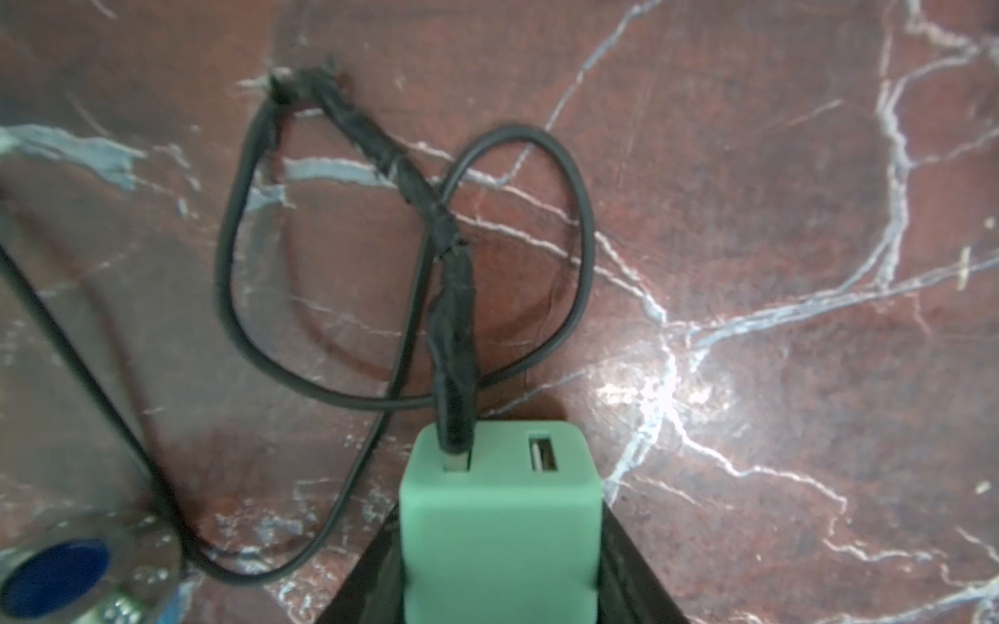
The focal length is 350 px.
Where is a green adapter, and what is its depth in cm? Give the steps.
Position in the image: (501, 523)
Edges: (399, 522), (601, 522)
Span in pixels = 601 − 399 = 202 px
Actual span ≈ 3.9 cm
Distance = focal length × actual span ÷ span in pixels = 350 × 3.9 ÷ 202 = 6.8 cm
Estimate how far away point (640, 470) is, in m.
0.094
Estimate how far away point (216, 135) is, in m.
0.075
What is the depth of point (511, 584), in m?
0.069
